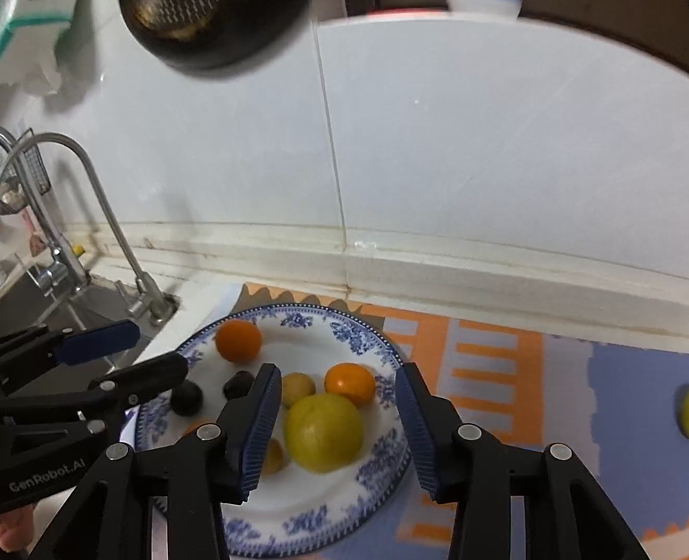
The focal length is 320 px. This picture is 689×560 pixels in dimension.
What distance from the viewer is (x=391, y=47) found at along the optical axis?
181mm

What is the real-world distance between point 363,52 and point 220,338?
24.5 centimetres

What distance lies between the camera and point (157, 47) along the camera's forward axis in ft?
0.637

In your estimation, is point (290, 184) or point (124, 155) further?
point (124, 155)

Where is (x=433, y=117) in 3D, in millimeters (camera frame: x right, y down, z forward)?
(65, -118, 206)

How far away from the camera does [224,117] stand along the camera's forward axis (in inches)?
10.17

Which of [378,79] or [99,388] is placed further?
[378,79]

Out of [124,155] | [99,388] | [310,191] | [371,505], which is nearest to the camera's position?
[99,388]

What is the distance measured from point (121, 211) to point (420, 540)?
21.48 inches

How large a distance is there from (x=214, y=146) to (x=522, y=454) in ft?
1.092

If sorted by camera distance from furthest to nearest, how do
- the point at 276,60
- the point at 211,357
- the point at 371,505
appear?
1. the point at 211,357
2. the point at 276,60
3. the point at 371,505

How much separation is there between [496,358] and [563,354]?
0.063 meters

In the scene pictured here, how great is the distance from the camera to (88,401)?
0.277 ft

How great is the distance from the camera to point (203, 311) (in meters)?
0.323

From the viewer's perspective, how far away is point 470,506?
51 millimetres

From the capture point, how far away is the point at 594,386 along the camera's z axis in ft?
0.624

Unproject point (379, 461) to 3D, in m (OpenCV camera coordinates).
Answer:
(0.022, 0.111, 0.175)

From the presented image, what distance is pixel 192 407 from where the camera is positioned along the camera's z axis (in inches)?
8.34

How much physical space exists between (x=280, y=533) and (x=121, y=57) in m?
0.466

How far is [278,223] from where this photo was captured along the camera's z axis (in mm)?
321

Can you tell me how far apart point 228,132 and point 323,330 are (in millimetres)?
204

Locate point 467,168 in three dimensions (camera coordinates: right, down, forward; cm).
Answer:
(9.4, -8.5, 22.3)

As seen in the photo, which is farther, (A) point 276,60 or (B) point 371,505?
(A) point 276,60
